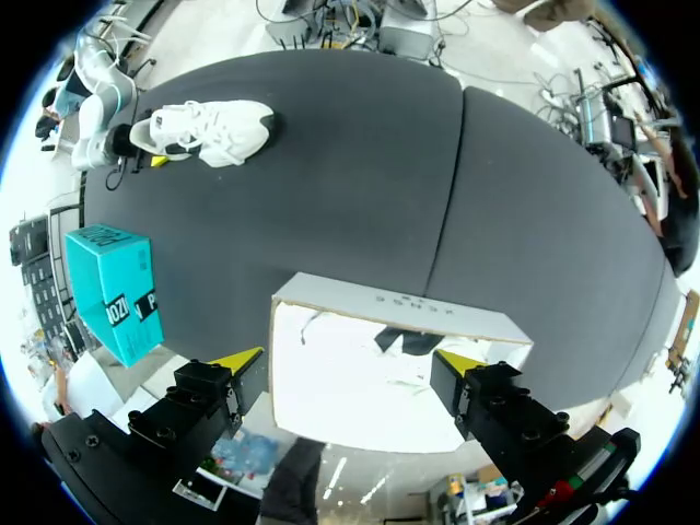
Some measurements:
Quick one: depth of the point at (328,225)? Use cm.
I'd estimate 34.1 cm.
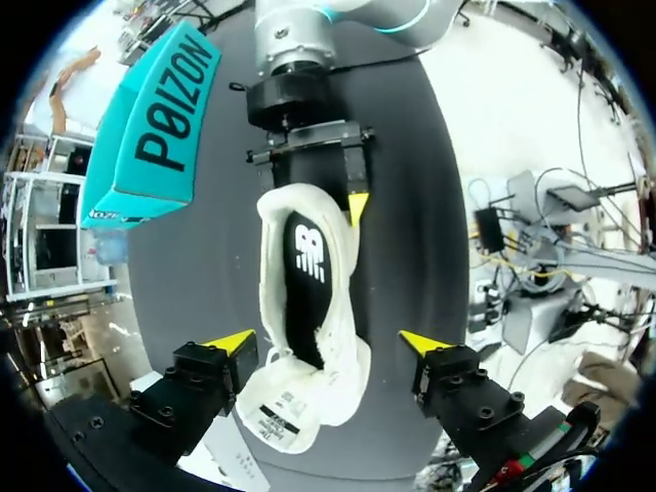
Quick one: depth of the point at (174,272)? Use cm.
I'd estimate 32.8 cm.
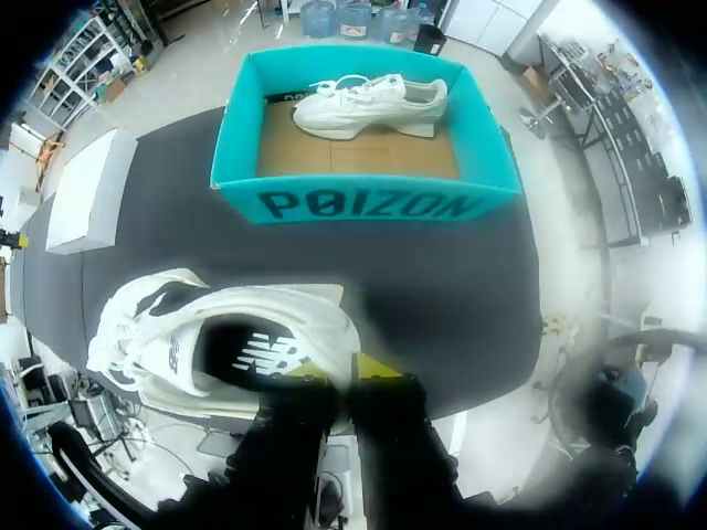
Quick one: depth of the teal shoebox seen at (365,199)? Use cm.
I'd estimate 29.2 cm.
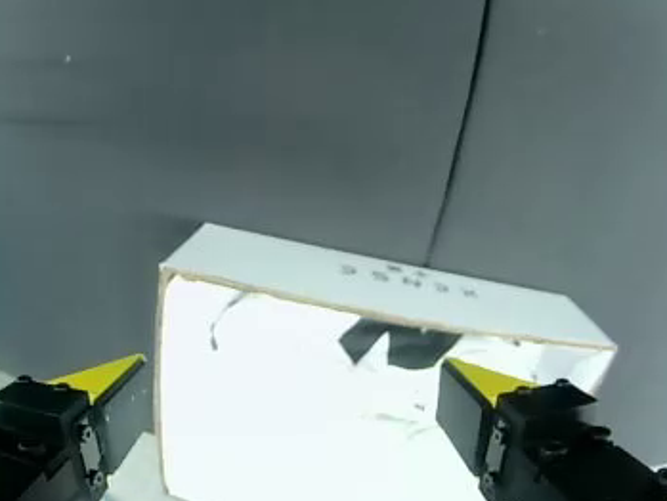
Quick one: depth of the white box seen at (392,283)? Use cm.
I'd estimate 31.6 cm.
